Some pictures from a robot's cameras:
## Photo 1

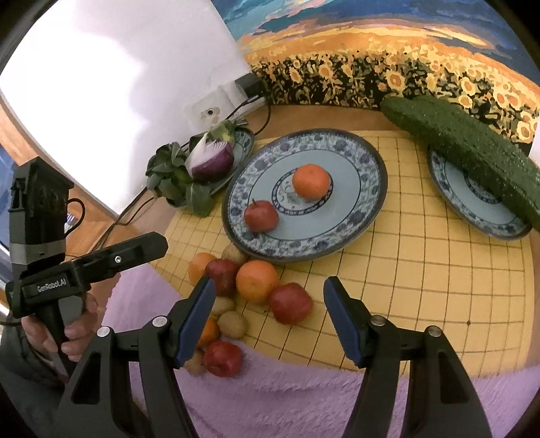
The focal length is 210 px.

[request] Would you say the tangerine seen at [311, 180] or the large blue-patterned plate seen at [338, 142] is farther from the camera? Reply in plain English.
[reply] Of the tangerine seen at [311, 180] and the large blue-patterned plate seen at [338, 142], the one with the larger depth is the large blue-patterned plate.
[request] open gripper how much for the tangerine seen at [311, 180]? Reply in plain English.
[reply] The physical width of the tangerine seen at [311, 180] comes out to 1.5 inches.
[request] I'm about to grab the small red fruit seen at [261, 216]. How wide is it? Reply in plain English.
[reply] The true width of the small red fruit seen at [261, 216] is 1.2 inches.
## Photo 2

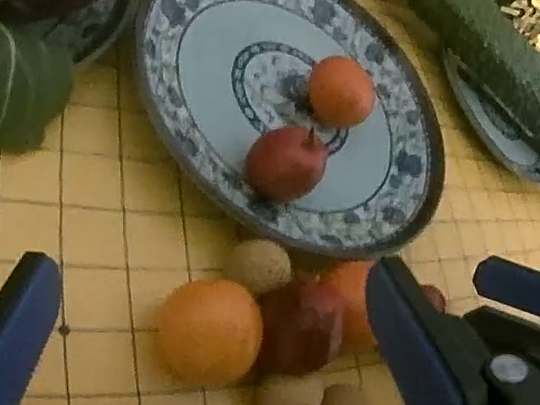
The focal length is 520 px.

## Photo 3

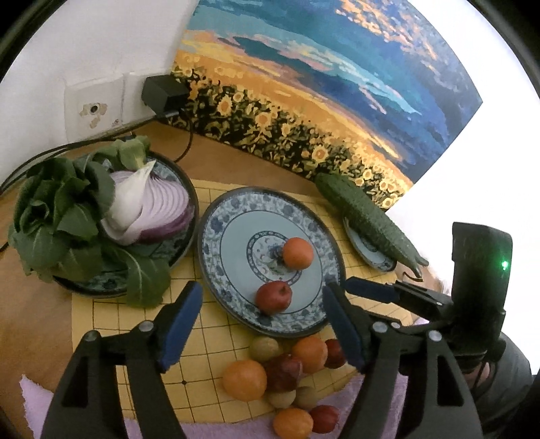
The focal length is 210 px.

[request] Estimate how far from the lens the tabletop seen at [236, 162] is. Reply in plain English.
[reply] The distance from the camera to the tabletop seen at [236, 162] is 11.9 inches.
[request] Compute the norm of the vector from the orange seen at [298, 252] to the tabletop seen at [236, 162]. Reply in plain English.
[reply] Going straight from the orange seen at [298, 252] to the tabletop seen at [236, 162] covers 7.0 inches.
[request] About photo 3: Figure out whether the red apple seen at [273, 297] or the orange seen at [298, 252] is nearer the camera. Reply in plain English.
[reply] Looking at the orange seen at [298, 252] and the red apple seen at [273, 297], what sits nearer the lens is the red apple.
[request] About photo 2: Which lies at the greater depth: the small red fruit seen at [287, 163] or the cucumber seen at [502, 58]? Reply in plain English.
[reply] Between the small red fruit seen at [287, 163] and the cucumber seen at [502, 58], the object deeper in the scene is the cucumber.
